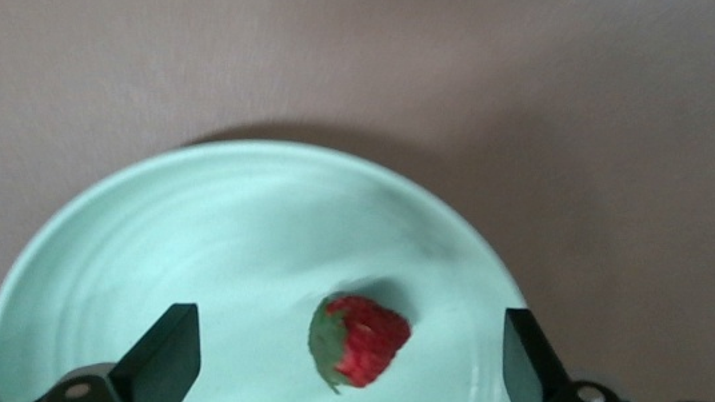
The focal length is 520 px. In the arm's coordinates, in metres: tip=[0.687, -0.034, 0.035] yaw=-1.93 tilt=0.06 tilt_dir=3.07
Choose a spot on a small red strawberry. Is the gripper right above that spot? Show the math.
Small red strawberry: at (356, 339)
Going straight down, the gripper lands at: (355, 309)
Offset right in the picture ≈ 0.001 m
Offset up in the picture ≈ -0.008 m
Picture right, in the arm's axes = (cos(yaw), sin(yaw)) = (cos(-1.93), sin(-1.93)) = (-0.352, -0.936)
Picture up, in the arm's axes = (-sin(yaw), cos(yaw)) = (0.936, -0.352)
Move = offset right × picture right + offset up × picture up = 0.001 × (-0.352, -0.936) + (-0.008) × (0.936, -0.352) = (-0.008, 0.002) m
New position = tip + move = (0.687, -0.034) + (-0.008, 0.002) = (0.679, -0.032) m
Length of the move = √((-0.008)² + 0.002²) = 0.008 m
Lined up (within 0.02 m)? 0.008 < 0.02, so yes
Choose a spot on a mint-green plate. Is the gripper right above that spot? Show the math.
Mint-green plate: at (246, 230)
Going straight down, the gripper lands at: (355, 309)
Offset right in the picture ≈ -0.041 m
Offset up in the picture ≈ 0.025 m
Picture right, in the arm's axes = (cos(yaw), sin(yaw)) = (cos(-1.93), sin(-1.93)) = (-0.352, -0.936)
Picture up, in the arm's axes = (-sin(yaw), cos(yaw)) = (0.936, -0.352)
Move = offset right × picture right + offset up × picture up = -0.041 × (-0.352, -0.936) + 0.025 × (0.936, -0.352) = (0.038, 0.030) m
New position = tip + move = (0.687, -0.034) + (0.038, 0.030) = (0.725, -0.004) m
Length of the move = √(0.038² + 0.030²) = 0.048 m
Lined up (within 0.02 m)? 0.048 ≥ 0.02, so no
